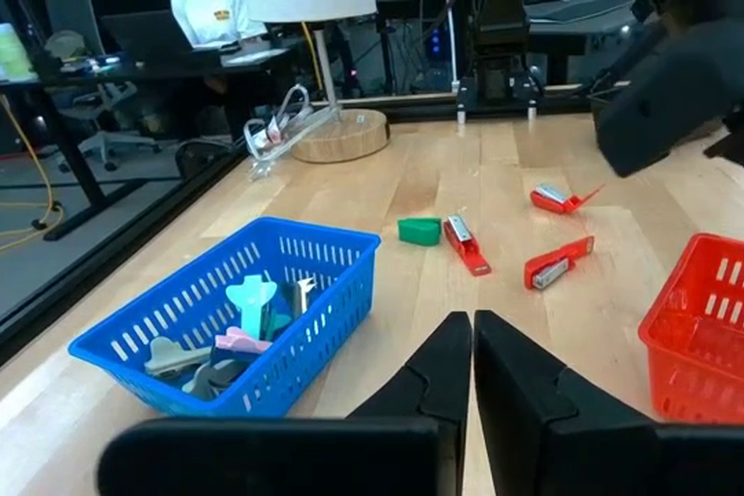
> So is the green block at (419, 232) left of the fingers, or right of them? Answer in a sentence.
The lateral correction needed for the green block at (419, 232) is to the left.
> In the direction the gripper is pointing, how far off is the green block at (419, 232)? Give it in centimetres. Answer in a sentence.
The remaining forward travel before the fingers are even with the green block at (419, 232) is 28.6cm.
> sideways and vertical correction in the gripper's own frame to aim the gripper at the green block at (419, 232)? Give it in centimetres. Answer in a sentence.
The in-plane displacement from the gripper axis to the green block at (419, 232) amounts to 1.8cm to the left and 6.4cm down.
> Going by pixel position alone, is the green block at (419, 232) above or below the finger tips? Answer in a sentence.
The green block at (419, 232) appears above the finger tips in the image.
